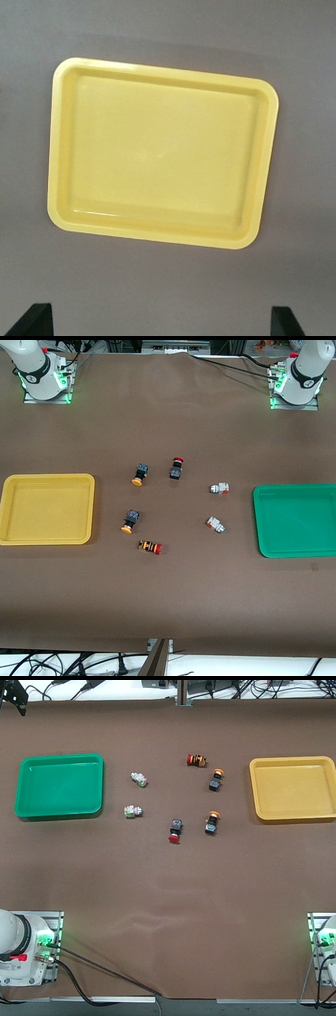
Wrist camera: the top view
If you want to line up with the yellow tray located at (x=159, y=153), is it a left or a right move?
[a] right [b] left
b
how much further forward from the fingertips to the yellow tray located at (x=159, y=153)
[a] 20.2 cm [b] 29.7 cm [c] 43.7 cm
c
